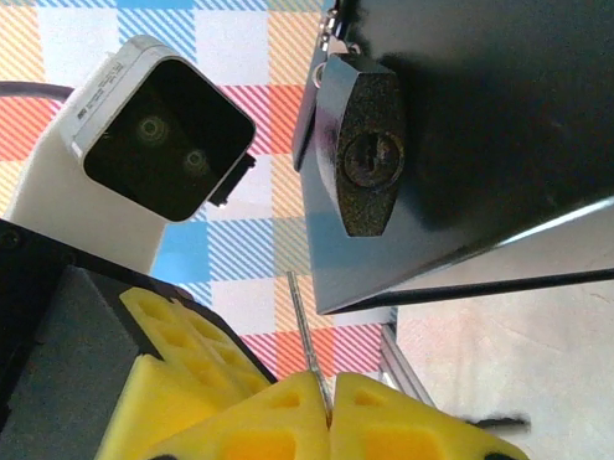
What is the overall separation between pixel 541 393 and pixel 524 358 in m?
0.028

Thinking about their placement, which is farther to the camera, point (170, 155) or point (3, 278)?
point (170, 155)

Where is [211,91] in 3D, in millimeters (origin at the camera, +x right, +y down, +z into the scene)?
(-29, -42, 146)

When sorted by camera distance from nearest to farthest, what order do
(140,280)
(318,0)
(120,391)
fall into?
(120,391) → (140,280) → (318,0)

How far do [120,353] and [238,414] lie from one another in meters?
0.035

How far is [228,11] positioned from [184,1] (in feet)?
0.172

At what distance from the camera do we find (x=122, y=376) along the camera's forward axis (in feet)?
0.310

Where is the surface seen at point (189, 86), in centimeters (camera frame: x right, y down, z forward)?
(-3.5, -4.2, 14.3)

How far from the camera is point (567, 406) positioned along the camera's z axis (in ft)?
1.046

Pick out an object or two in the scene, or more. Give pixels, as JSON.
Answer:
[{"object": "key", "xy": [305, 327]}, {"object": "padlock", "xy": [364, 160]}]

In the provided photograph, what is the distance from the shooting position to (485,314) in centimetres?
42.0

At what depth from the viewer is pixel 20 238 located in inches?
4.77

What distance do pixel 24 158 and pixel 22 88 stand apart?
0.271 feet

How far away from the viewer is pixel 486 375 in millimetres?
424

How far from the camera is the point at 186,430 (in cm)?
7.1

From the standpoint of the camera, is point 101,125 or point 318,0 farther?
point 318,0

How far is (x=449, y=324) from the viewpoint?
0.496m

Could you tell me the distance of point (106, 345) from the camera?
102 mm
